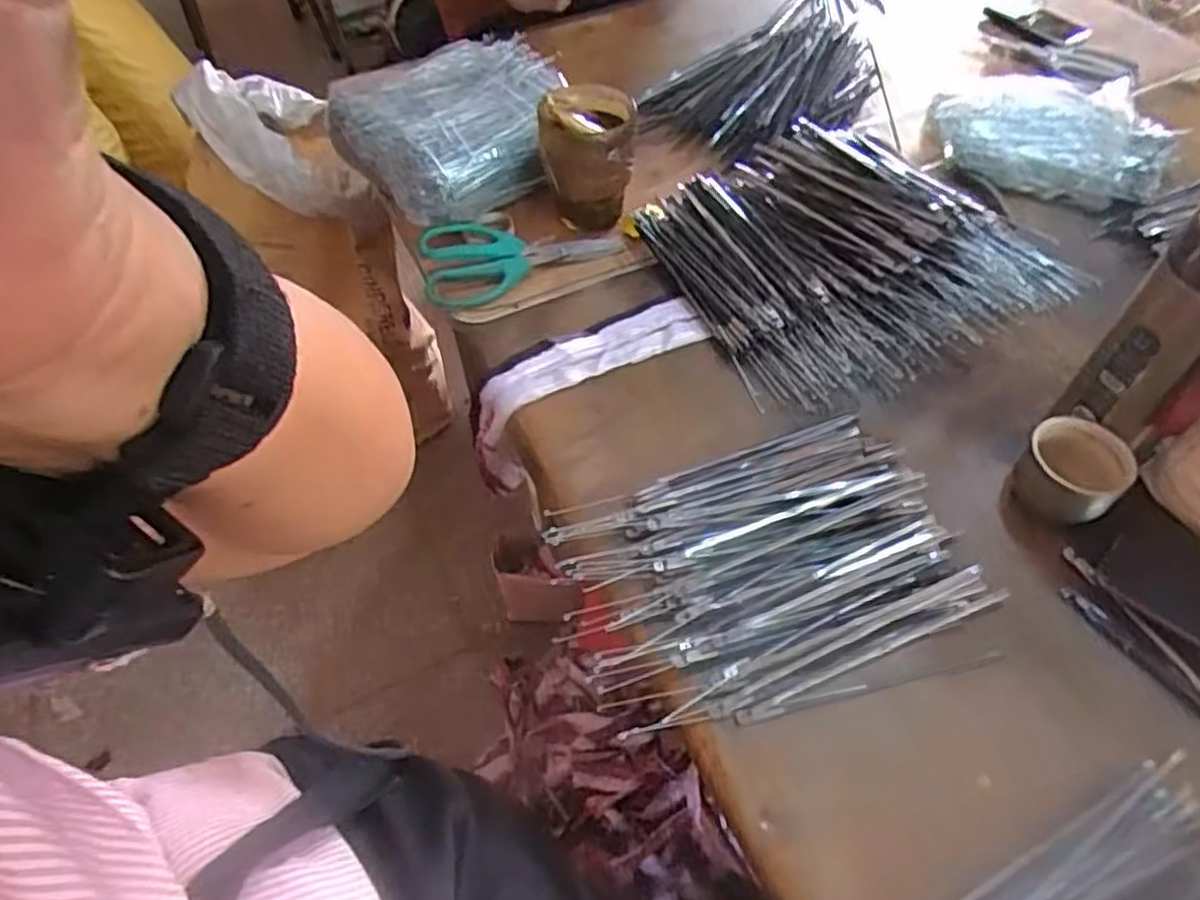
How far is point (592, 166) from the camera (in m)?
0.644
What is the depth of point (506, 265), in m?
0.664
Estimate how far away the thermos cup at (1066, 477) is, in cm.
50.5
